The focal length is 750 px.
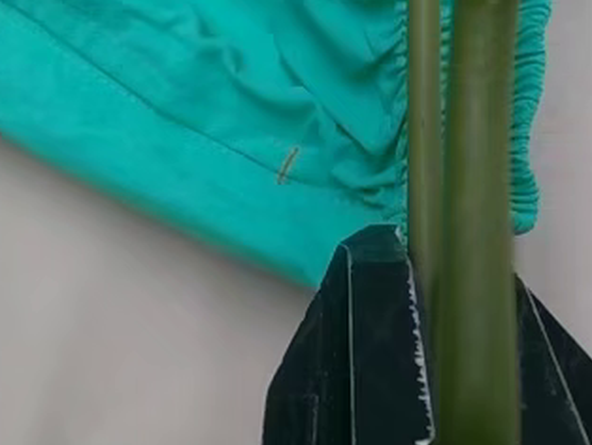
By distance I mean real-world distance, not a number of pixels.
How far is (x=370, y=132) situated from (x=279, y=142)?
2.2cm

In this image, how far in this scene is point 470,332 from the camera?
0.063 metres

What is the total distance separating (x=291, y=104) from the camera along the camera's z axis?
0.145 meters

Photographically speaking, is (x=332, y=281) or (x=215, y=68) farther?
(x=215, y=68)

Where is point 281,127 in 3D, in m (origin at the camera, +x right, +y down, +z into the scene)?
(-0.002, -0.019, 0.148)

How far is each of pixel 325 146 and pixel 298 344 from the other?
7.4 centimetres

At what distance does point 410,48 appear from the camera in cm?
9.2

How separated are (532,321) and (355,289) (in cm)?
1.7

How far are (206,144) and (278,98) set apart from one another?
0.74 inches

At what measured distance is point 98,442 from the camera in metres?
0.188

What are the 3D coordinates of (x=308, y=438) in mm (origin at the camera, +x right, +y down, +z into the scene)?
(1, 18, 62)

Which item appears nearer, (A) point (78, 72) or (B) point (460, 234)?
(B) point (460, 234)

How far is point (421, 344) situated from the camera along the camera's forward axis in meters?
0.067

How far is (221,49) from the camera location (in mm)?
155

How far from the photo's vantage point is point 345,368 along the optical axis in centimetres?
6.6

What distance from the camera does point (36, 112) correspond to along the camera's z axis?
163 mm

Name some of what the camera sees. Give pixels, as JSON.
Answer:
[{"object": "wire", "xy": [487, 46]}]
